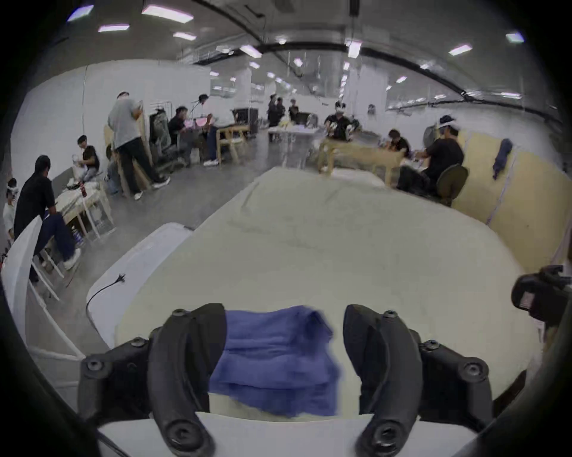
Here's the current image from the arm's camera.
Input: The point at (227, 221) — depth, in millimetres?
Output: 543
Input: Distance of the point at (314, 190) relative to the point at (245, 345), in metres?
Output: 0.70
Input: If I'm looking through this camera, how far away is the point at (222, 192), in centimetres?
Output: 189
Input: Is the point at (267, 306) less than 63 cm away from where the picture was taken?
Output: Yes
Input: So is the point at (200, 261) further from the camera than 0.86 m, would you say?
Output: No
